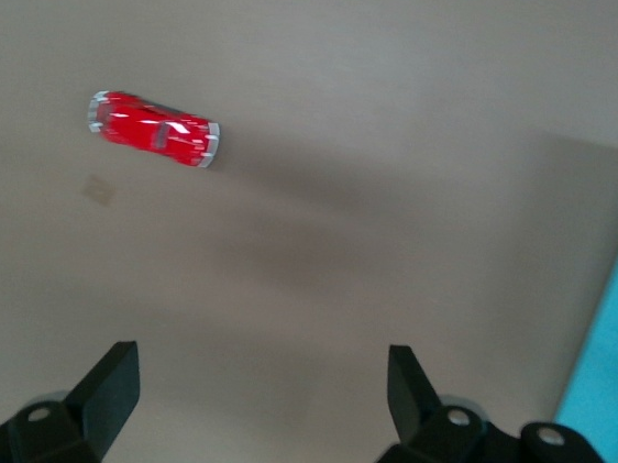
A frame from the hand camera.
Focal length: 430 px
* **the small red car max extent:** 11.9 cm.
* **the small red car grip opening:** 4.4 cm.
